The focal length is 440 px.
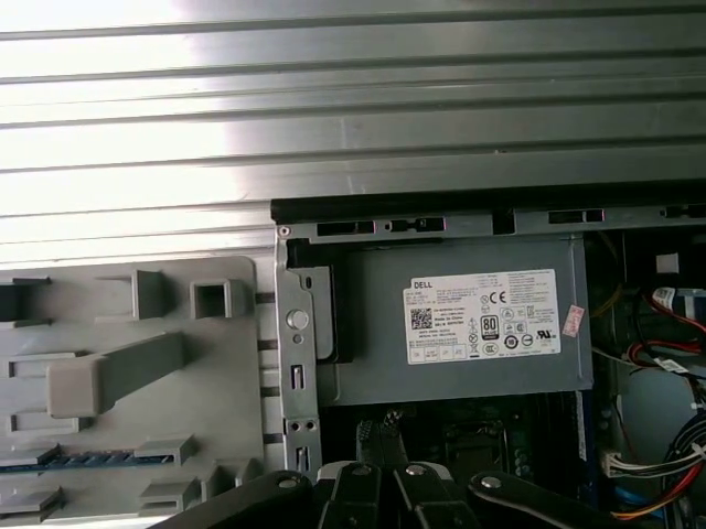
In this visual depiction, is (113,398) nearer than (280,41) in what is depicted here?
Yes

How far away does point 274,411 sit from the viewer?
36.9 cm

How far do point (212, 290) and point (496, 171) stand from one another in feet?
0.848

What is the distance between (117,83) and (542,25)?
37.5 cm

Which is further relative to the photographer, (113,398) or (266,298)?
(266,298)

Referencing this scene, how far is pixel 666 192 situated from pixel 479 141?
188mm

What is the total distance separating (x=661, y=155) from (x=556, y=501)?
1.301ft

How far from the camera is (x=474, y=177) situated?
37.7cm

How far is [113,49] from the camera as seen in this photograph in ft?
1.234

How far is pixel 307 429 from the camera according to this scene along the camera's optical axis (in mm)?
201

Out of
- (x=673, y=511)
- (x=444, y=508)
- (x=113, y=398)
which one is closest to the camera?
(x=444, y=508)

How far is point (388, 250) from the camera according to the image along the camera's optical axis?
0.711 feet

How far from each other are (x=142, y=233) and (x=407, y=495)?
1.131ft

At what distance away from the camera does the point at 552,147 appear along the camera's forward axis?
0.379 metres

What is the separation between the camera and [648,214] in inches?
8.30

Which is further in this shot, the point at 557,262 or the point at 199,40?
the point at 199,40

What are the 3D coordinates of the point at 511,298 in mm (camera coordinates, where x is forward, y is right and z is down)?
(218, 80, 14)

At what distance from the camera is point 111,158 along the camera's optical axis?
0.373m

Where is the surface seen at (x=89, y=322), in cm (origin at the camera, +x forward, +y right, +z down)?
(36.3, -21.9, 4.4)

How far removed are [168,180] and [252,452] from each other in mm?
241

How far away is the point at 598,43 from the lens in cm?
38.2

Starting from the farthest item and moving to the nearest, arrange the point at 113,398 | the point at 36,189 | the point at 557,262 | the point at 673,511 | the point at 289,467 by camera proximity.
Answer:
the point at 36,189 → the point at 673,511 → the point at 113,398 → the point at 557,262 → the point at 289,467

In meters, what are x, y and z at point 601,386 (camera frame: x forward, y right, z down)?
(0.359, 0.207, 0.096)
